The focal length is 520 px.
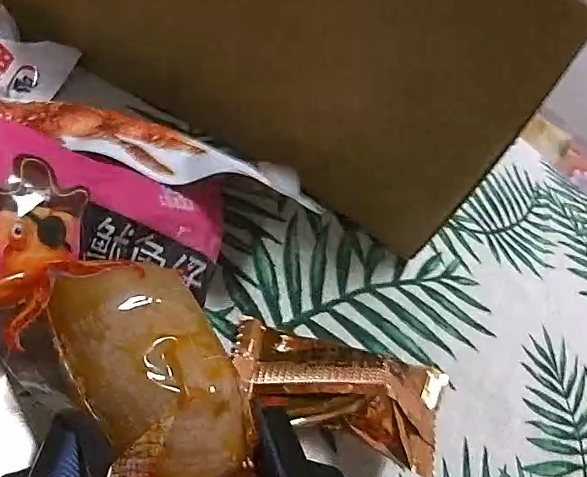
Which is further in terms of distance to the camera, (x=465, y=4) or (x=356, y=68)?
(x=356, y=68)

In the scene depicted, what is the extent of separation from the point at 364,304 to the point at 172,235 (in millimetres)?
84

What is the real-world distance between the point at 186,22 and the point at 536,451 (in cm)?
20.8

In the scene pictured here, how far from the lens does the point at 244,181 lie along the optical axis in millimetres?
199

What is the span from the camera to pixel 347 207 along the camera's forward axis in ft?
0.67

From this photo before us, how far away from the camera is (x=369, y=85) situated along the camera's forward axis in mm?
167

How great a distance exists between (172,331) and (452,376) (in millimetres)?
122

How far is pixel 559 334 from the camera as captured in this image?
22.9 cm

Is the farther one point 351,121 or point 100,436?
point 351,121

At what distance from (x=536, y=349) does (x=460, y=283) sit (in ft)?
0.16

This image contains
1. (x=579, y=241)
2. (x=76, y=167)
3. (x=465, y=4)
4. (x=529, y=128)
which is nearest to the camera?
(x=76, y=167)

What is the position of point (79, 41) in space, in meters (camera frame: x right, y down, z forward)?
(-0.086, -0.087, 0.198)

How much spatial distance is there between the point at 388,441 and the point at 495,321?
0.10 meters

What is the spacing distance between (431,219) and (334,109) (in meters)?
0.05

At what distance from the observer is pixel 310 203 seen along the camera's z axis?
0.20 metres

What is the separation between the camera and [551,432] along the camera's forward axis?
0.19 m

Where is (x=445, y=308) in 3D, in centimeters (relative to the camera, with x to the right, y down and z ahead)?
(6.2, 2.6, 20.3)

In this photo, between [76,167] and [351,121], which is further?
[351,121]

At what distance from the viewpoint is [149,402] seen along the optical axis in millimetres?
90

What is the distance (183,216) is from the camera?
13.2cm

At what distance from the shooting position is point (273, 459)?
0.09 meters

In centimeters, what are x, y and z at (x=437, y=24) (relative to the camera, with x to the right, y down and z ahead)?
(4.6, -6.4, 14.5)

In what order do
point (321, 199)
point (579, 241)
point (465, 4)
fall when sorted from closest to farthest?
point (465, 4) → point (321, 199) → point (579, 241)
